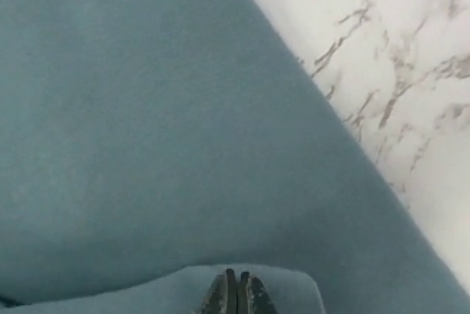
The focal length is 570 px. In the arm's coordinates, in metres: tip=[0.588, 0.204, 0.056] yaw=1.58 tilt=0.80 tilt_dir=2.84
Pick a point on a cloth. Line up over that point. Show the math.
Cloth: at (50, 118)
Going straight down, the gripper lands at: (208, 268)
Error right in the picture ≈ -0.047 m
Error up in the picture ≈ 0.046 m
Picture right, in the arm's axes = (cos(yaw), sin(yaw)) = (cos(1.58), sin(1.58)) = (-0.009, 1.000)
Picture up, in the arm's axes = (-sin(yaw), cos(yaw)) = (-1.000, -0.009)
Move = error right × picture right + error up × picture up = -0.047 × (-0.009, 1.000) + 0.046 × (-1.000, -0.009) = (-0.046, -0.047) m
Goal = tip + move = (0.588, 0.204) + (-0.046, -0.047) = (0.542, 0.157) m
Length of the move = √((-0.046)² + (-0.047)²) = 0.066 m
Lined up already (within 0.02 m)? 0.066 ≥ 0.02, so no
